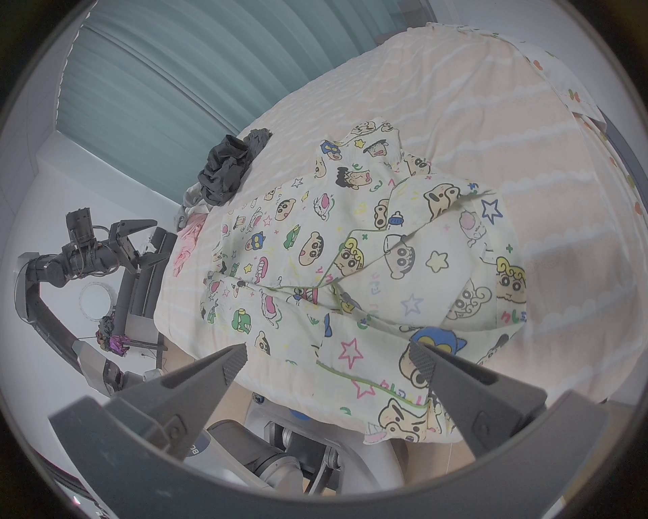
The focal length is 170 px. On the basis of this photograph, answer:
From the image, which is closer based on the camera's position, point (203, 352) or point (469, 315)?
point (469, 315)

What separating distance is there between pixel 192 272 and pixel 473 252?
0.759 m

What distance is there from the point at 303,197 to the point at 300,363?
27.9 cm

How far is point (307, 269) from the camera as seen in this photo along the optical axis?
24.7cm

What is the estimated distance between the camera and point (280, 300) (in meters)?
0.233

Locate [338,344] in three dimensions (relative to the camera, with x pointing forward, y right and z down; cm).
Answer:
(15.9, 1.5, 8.1)

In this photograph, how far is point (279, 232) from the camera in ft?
1.067

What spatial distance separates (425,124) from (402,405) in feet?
1.240

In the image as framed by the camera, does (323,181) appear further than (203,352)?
No

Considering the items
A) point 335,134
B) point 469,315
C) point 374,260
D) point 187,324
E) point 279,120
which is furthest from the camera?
point 279,120

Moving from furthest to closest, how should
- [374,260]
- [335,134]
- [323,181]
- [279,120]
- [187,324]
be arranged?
[279,120], [187,324], [335,134], [323,181], [374,260]

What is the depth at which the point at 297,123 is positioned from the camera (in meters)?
0.523

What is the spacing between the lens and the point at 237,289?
0.308m

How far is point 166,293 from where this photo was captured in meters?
0.715

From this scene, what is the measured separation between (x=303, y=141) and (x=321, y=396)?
543 millimetres

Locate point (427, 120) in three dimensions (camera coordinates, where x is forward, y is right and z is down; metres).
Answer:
(0.219, 0.175, -0.235)

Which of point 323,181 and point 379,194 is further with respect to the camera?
point 323,181

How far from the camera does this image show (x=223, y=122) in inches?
46.23

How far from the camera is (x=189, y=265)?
1.983 ft

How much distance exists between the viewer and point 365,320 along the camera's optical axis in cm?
18.3

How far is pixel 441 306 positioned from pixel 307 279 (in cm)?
16.5

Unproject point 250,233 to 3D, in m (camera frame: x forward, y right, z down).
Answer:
(0.389, -0.171, -0.062)

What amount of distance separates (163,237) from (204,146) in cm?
139.2
